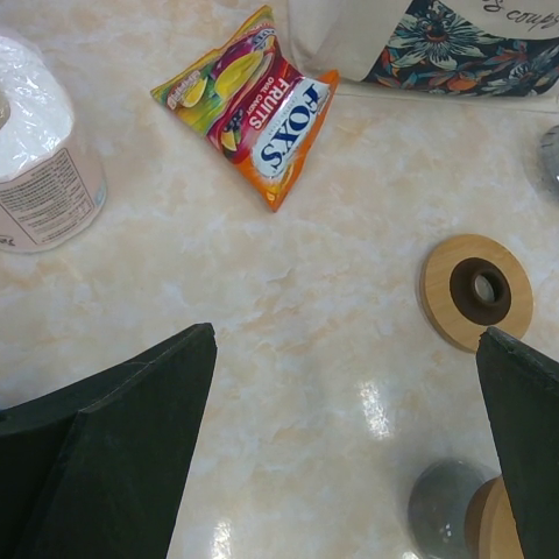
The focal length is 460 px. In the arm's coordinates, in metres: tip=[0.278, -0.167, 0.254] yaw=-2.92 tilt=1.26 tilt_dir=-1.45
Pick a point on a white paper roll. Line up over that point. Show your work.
White paper roll: pixel (33, 179)
Spot straight below the gripper: (256, 408)
Error right in the picture ≈ -0.155 m
Error up in the picture ≈ 0.118 m
Picture right, in the arm's axes = (cos(yaw), sin(yaw)) = (cos(-2.92), sin(-2.92)) = (-0.976, -0.220)
Picture up, in the arm's axes = (-sin(yaw), cos(yaw)) = (0.220, -0.976)
Move = error right × picture right + error up × picture up = -0.155 × (-0.976, -0.220) + 0.118 × (0.220, -0.976) = (0.177, -0.081) m
Goal = tip + move = (0.278, -0.167) + (0.177, -0.081) = (0.455, -0.248) m
Distance to move = √(0.177² + (-0.081)²) = 0.195 m
Lined up before the move (within 0.02 m)? 0.195 ≥ 0.02, so no
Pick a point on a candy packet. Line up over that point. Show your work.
Candy packet: pixel (242, 96)
Spot straight below the gripper: (256, 408)
Error right in the picture ≈ -0.037 m
Error up in the picture ≈ 0.247 m
Picture right, in the arm's axes = (cos(yaw), sin(yaw)) = (cos(-2.92), sin(-2.92)) = (-0.976, -0.220)
Picture up, in the arm's axes = (-sin(yaw), cos(yaw)) = (0.220, -0.976)
Move = error right × picture right + error up × picture up = -0.037 × (-0.976, -0.220) + 0.247 × (0.220, -0.976) = (0.090, -0.233) m
Goal = tip + move = (0.278, -0.167) + (0.090, -0.233) = (0.368, -0.400) m
Distance to move = √(0.090² + (-0.233)²) = 0.250 m
Lined up before the move (within 0.02 m)? 0.250 ≥ 0.02, so no
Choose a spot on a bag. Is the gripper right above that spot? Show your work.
Bag: pixel (503, 51)
Spot straight below the gripper: (256, 408)
Error right in the picture ≈ 0.178 m
Error up in the picture ≈ 0.296 m
Picture right, in the arm's axes = (cos(yaw), sin(yaw)) = (cos(-2.92), sin(-2.92)) = (-0.976, -0.220)
Picture up, in the arm's axes = (-sin(yaw), cos(yaw)) = (0.220, -0.976)
Move = error right × picture right + error up × picture up = 0.178 × (-0.976, -0.220) + 0.296 × (0.220, -0.976) = (-0.109, -0.328) m
Goal = tip + move = (0.278, -0.167) + (-0.109, -0.328) = (0.169, -0.495) m
Distance to move = √((-0.109)² + (-0.328)²) = 0.346 m
Lined up (within 0.02 m)? 0.346 ≥ 0.02, so no
